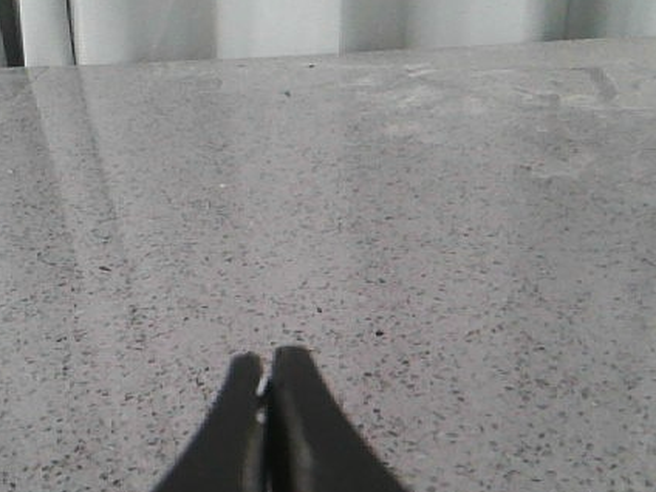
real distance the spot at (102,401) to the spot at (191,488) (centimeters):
19
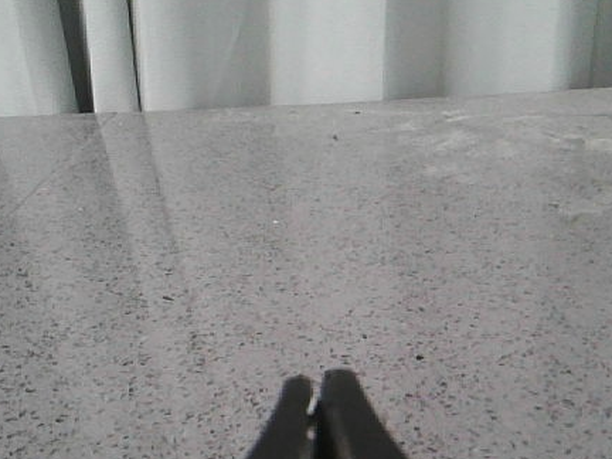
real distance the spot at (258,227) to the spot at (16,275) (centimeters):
13
